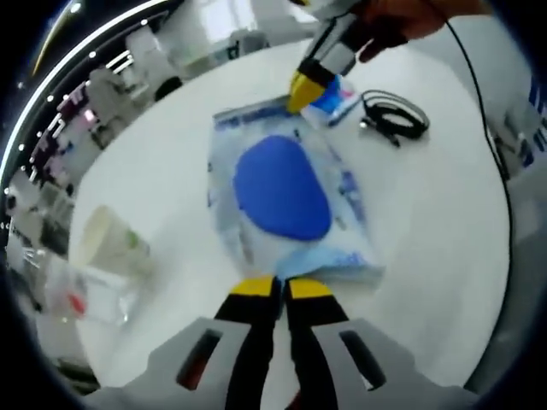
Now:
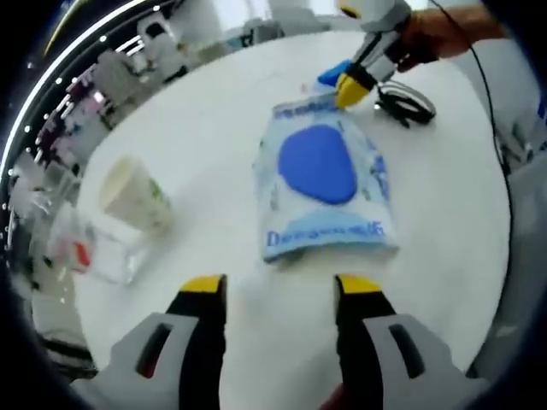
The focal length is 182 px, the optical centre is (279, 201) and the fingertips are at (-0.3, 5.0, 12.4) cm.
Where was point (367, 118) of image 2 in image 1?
[348, 136]
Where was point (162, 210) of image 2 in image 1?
[142, 259]
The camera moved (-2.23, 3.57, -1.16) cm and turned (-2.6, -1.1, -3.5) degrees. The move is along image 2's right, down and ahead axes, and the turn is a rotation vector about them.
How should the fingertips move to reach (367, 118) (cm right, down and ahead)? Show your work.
Same point in image 1: (348, 136)
Lens distortion: too large to triangulate
Depth ≈ 22.2 cm
Right of the camera ≈ 12.9 cm
Down from the camera ≈ -12.2 cm
From the fingertips = (right, down, depth) - fingertips = (12.9, -12.2, 22.2) - (-0.3, 5.0, 12.4) = (13.2, -17.2, 9.8) cm
Would closing now pinch that exact spot? no
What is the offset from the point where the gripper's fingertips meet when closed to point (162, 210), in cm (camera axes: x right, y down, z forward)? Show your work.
Same point in image 1: (142, 259)
Lens distortion: too large to triangulate
Depth ≈ 16.1 cm
Right of the camera ≈ -12.1 cm
Down from the camera ≈ 0.9 cm
From the fingertips = (right, down, depth) - fingertips = (-12.1, 0.9, 16.1) - (-0.3, 5.0, 12.4) = (-11.8, -4.1, 3.7) cm
Would closing now pinch that exact spot? no
